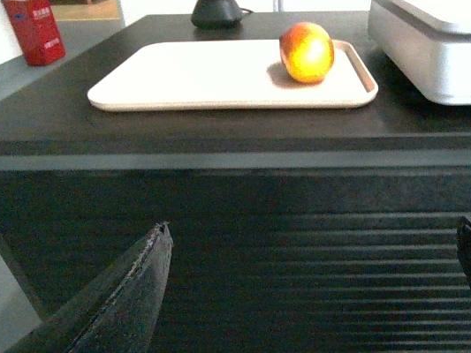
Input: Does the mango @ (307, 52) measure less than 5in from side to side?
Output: Yes.
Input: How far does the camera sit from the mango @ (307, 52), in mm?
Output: 380
